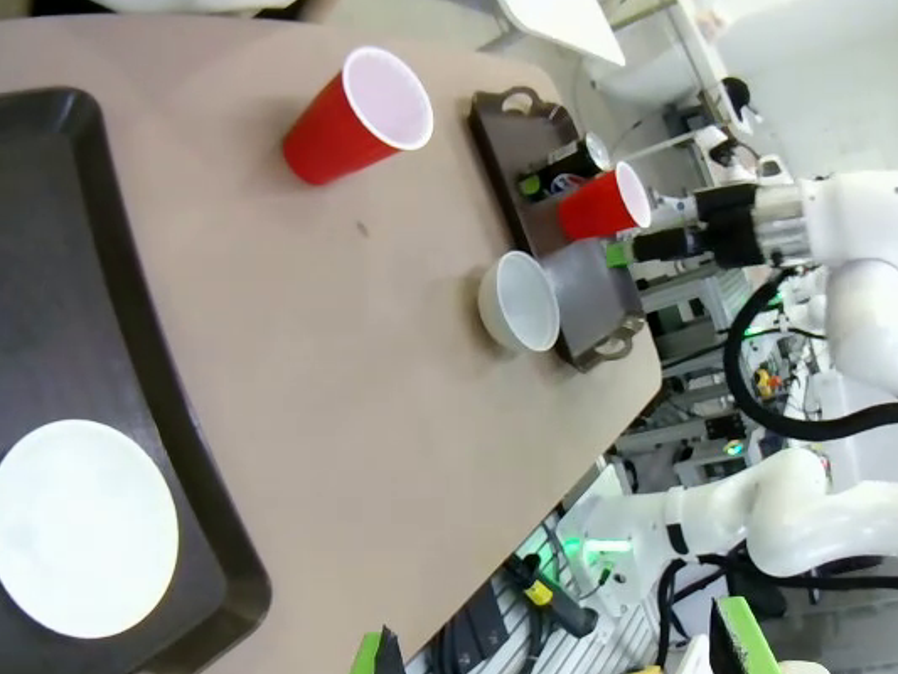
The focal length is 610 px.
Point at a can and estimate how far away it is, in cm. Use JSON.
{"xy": [580, 160], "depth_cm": 76.1}
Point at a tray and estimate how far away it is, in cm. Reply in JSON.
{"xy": [74, 337], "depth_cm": 31.9}
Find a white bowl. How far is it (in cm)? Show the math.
Pixel: (516, 300)
Edges: (518, 251), (518, 351)
Apparent span = 351 - 251 = 100 px
Actual span ≈ 11.6 cm
Distance from the camera = focal length · actual span / apparent span = 610 · 11.6 / 100 = 70.8 cm
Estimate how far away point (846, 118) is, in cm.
321.3
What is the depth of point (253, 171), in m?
0.47
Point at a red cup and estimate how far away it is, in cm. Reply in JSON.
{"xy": [347, 144], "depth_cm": 45.4}
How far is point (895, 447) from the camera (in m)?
2.69
